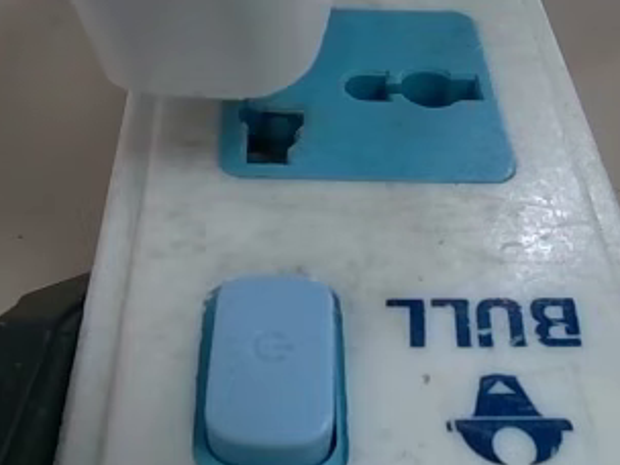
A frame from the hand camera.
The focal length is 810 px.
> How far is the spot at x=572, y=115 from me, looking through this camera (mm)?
98 millimetres
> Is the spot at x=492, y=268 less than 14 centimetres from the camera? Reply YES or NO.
YES
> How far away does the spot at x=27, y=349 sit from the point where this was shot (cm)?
7.3 centimetres
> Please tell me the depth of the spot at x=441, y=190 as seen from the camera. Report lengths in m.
0.087 metres
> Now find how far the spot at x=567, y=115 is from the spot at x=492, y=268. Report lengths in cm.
2.7 centimetres
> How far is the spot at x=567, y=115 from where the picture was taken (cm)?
9.8 centimetres
